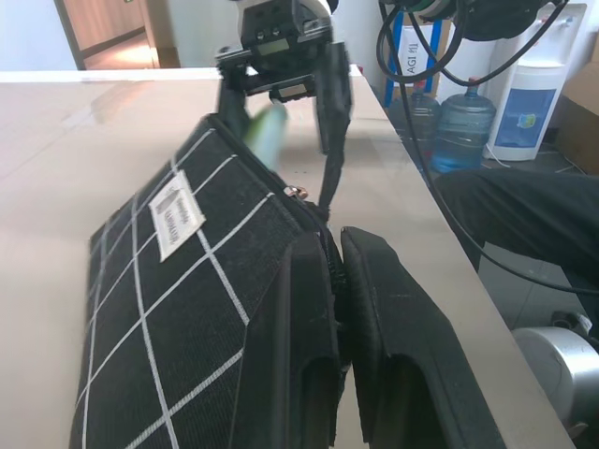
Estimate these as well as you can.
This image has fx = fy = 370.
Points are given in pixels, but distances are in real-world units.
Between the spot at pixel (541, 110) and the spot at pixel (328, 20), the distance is 1388 mm.
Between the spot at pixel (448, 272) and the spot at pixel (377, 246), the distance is 175 mm.
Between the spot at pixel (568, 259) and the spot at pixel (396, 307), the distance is 613 mm.
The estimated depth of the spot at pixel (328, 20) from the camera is 214 mm.
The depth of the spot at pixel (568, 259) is 541 mm.
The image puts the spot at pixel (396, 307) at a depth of 64 mm.
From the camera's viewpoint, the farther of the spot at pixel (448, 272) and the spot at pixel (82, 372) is the spot at pixel (448, 272).
